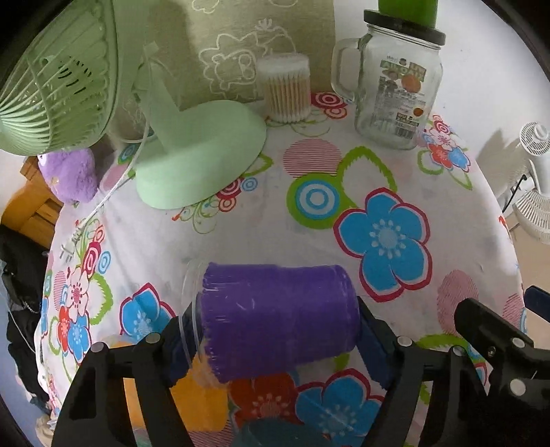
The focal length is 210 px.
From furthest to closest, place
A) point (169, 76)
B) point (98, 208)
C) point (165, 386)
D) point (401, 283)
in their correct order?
point (98, 208)
point (169, 76)
point (401, 283)
point (165, 386)

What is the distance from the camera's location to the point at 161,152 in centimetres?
20.1

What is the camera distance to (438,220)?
0.15 meters

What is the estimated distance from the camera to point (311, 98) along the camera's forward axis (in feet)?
0.79

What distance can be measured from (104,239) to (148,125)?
0.15m

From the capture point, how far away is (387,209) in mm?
161

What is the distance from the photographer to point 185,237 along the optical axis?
0.590 ft

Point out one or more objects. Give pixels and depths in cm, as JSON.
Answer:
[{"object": "jar", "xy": [395, 93], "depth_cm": 12.5}, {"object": "purple cup", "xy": [278, 320], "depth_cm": 8.4}]

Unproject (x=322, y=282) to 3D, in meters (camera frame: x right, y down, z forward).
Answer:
(0.022, 0.020, 0.098)

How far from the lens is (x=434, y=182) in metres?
0.16

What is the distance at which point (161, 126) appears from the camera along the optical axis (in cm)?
17.0

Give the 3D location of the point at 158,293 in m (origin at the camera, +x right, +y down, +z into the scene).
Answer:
(-0.104, 0.048, 0.162)

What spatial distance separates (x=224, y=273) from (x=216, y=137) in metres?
0.16

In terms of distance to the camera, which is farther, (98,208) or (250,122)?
(98,208)

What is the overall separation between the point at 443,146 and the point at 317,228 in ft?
0.67

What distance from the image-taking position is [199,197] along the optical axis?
192 mm

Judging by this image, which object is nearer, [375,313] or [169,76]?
[375,313]

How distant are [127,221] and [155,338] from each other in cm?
19.3
